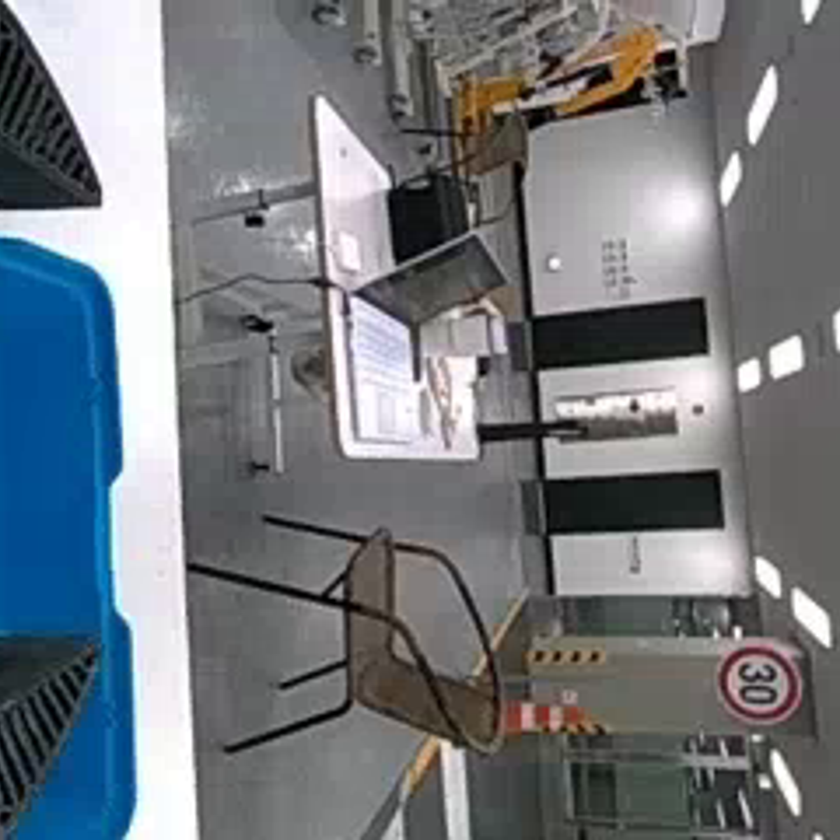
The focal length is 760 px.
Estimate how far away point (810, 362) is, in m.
6.006
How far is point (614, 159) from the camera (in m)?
8.233
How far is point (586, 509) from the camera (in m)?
8.908
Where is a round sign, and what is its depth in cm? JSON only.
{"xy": [761, 687], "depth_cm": 434.3}
